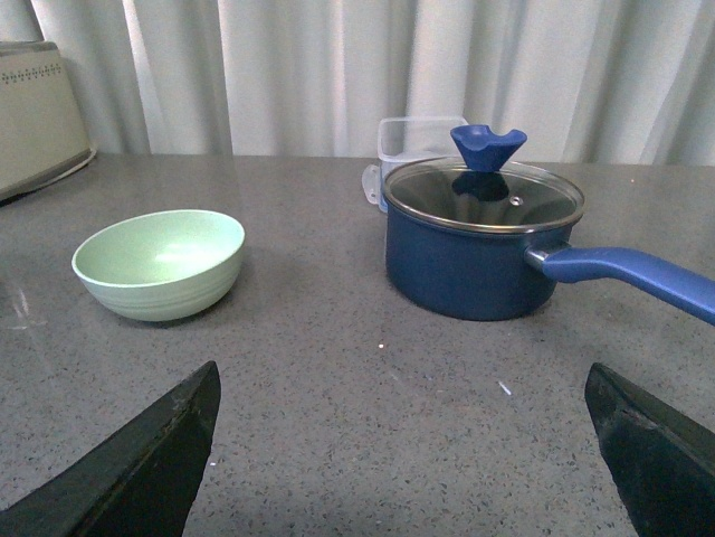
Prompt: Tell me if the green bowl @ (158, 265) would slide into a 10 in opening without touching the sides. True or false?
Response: true

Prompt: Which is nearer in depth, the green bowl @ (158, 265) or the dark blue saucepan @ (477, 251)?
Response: the dark blue saucepan

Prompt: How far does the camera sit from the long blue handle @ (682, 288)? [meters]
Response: about 0.246 m

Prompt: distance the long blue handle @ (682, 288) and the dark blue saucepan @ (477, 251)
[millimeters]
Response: about 128 mm

